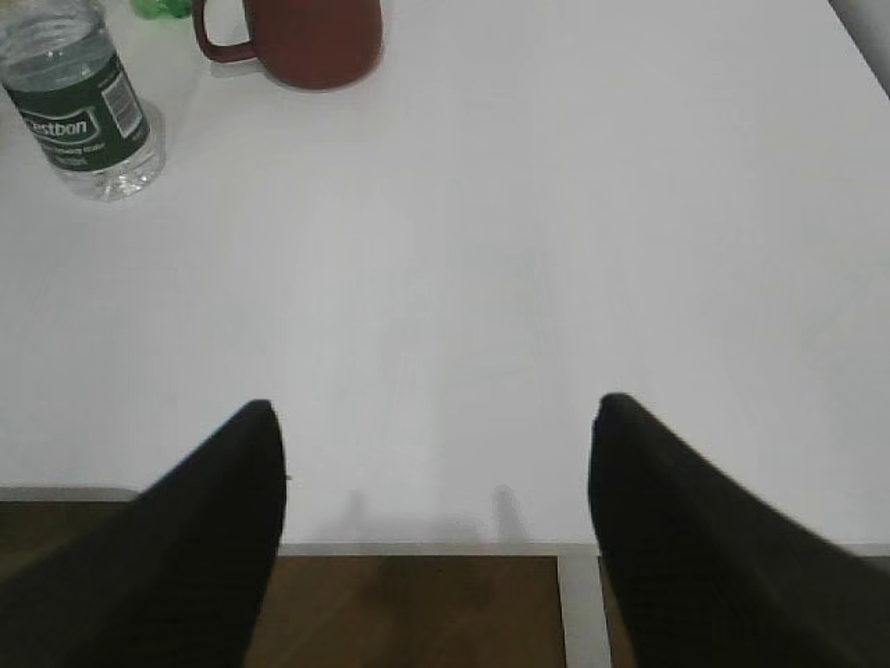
does the gripper need to shift left to line up with the red mug
(yes/no)
Answer: yes
Gripper needs to face the bottle at <66, 82>. What's the shift across and up/down?
Answer: left 17.2 cm and up 3.6 cm
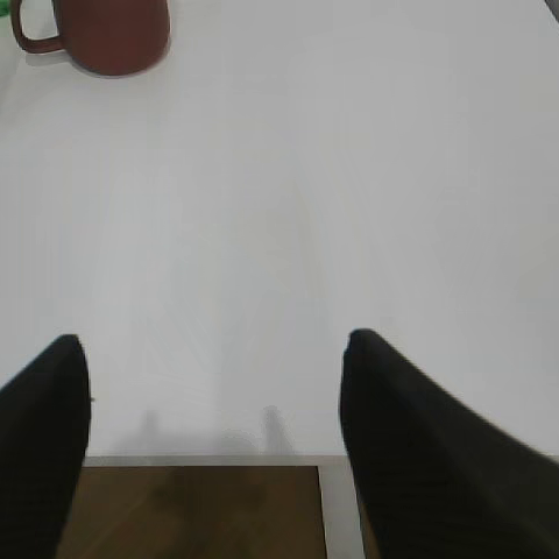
does the gripper need to shift left to line up with the red mug
(yes/no)
Answer: yes
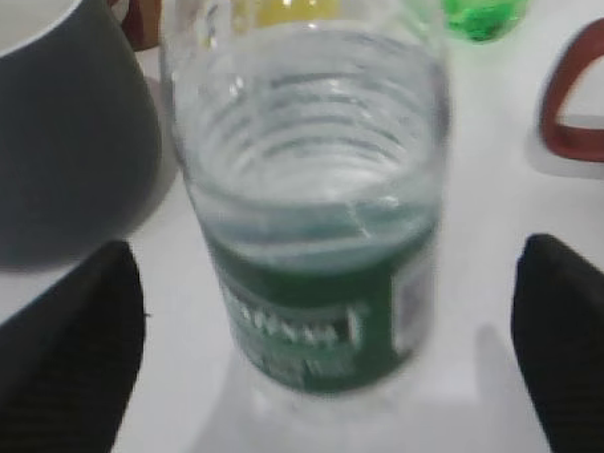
does the gripper need to shift left to line up with the cup at <35, 136>
(yes/no)
Answer: yes
